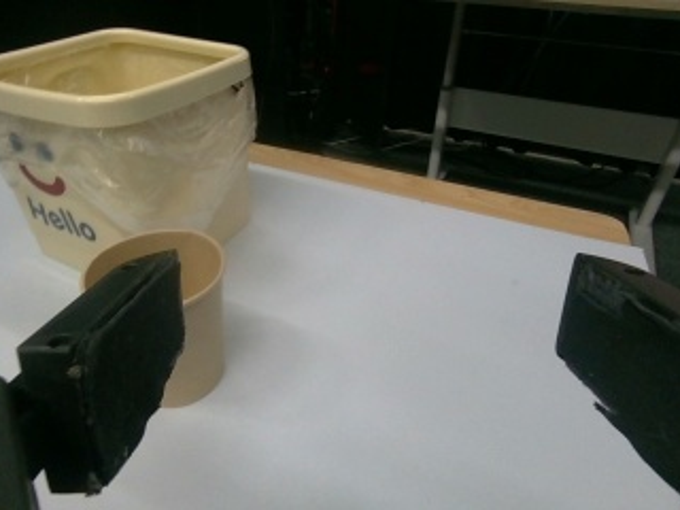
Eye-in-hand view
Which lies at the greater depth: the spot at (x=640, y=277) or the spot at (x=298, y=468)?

spot at (x=298, y=468)

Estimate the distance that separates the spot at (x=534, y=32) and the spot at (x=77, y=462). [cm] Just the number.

197.8

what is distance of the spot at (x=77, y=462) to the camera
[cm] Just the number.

6.1

